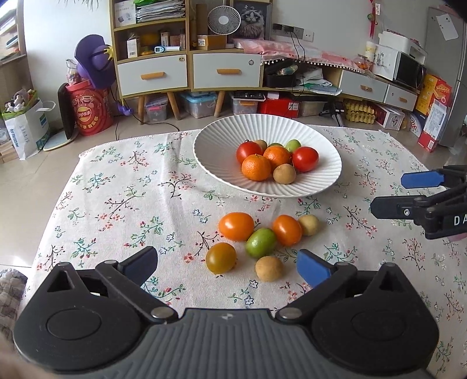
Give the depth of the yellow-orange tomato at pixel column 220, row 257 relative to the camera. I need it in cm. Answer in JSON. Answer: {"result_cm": 19.3}
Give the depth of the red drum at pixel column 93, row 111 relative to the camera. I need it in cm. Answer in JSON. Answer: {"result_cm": 99.8}
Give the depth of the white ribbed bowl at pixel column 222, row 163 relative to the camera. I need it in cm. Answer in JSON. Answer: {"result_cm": 28.7}
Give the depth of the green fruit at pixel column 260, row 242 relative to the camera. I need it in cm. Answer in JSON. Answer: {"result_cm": 20.5}
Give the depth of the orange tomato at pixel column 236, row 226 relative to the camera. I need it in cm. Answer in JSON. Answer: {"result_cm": 21.7}
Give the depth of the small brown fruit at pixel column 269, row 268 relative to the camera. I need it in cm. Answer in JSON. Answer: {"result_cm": 18.6}
